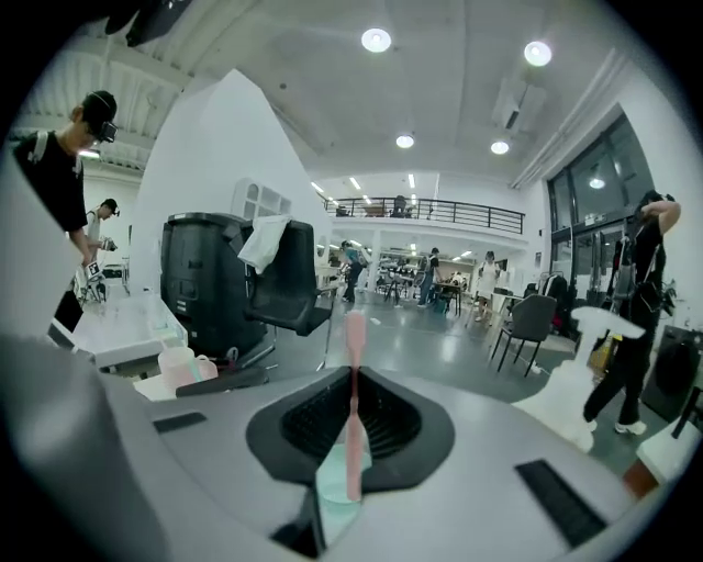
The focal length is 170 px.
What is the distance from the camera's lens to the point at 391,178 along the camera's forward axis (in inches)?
211.85

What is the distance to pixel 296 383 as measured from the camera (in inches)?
2.99

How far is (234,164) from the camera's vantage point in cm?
168.1

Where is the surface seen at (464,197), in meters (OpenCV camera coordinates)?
(3.728, -3.045, 4.682)

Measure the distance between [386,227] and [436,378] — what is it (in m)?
5.23

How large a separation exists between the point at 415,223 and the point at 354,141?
349.8cm

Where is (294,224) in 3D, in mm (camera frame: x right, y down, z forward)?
(-288, -290, 733)

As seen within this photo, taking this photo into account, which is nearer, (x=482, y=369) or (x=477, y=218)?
(x=482, y=369)

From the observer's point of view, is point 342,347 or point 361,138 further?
point 361,138

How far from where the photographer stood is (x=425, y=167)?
4.75 m

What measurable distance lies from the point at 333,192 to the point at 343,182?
0.57 m

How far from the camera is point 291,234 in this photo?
758 mm

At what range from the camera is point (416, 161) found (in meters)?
4.66

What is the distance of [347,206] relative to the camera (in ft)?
20.31

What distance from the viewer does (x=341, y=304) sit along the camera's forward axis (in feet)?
11.39

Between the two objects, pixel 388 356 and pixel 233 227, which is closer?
pixel 233 227

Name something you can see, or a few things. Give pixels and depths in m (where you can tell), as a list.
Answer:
- mint cup [331,489]
- pink toothbrush [355,336]: 0.108 m

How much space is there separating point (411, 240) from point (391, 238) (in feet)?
2.34
